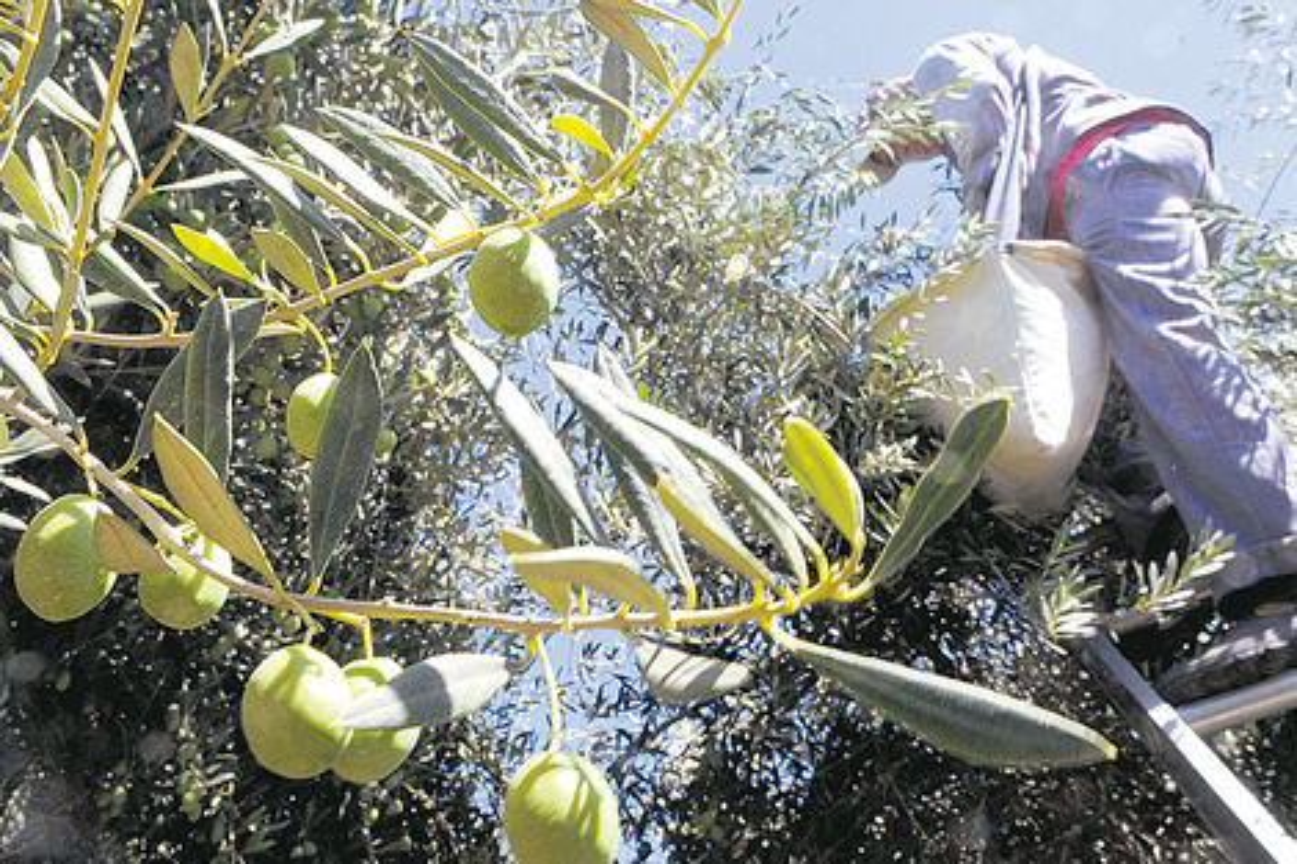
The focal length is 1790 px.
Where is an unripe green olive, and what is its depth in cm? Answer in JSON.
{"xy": [296, 710], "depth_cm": 33.3}
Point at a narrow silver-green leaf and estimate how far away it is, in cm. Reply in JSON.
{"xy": [958, 713], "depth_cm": 32.3}
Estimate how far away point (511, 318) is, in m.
0.356
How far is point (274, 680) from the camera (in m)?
0.335
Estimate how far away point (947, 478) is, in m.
0.330
